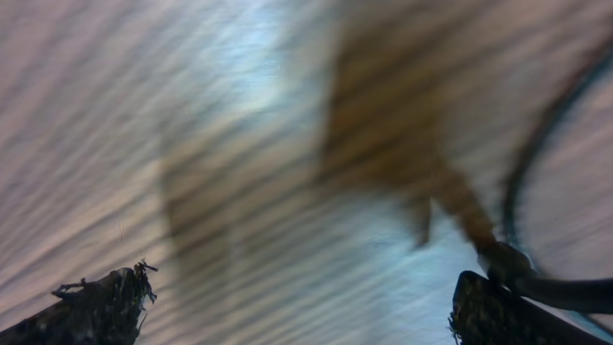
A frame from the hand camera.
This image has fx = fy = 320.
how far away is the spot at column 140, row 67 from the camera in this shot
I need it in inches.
Approximately 3.8 inches
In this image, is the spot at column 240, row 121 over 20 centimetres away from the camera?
No
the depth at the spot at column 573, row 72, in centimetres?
Approximately 9.2 centimetres
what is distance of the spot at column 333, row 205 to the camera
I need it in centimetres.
Approximately 11.0 centimetres
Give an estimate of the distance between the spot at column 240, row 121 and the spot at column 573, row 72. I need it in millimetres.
Approximately 100 millimetres
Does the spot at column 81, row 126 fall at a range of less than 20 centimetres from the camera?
Yes
